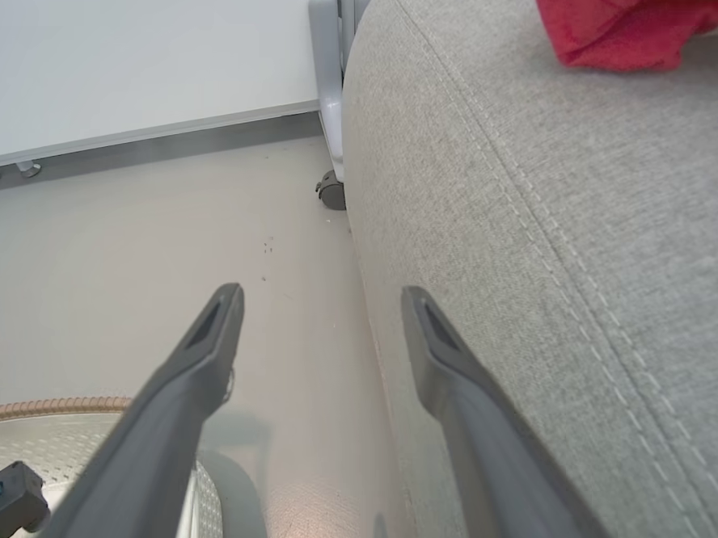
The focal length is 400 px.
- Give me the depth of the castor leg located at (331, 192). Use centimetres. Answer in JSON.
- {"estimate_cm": 59.7}
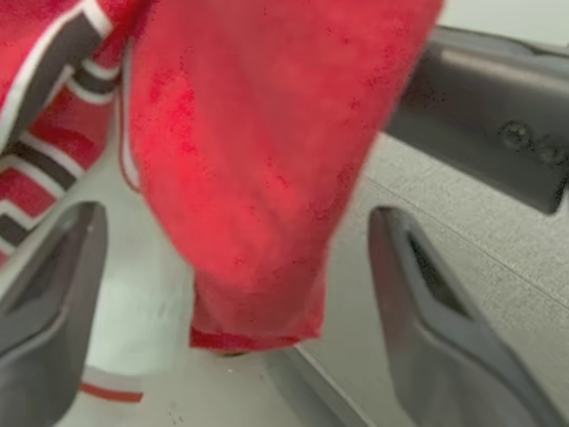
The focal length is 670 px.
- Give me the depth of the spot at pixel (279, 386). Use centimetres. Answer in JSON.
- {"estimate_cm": 84.5}
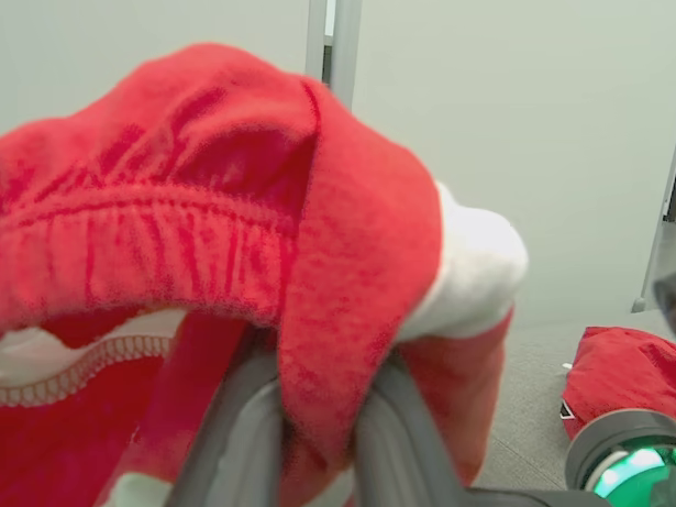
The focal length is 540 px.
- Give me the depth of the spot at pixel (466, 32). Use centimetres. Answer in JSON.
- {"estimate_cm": 94.3}
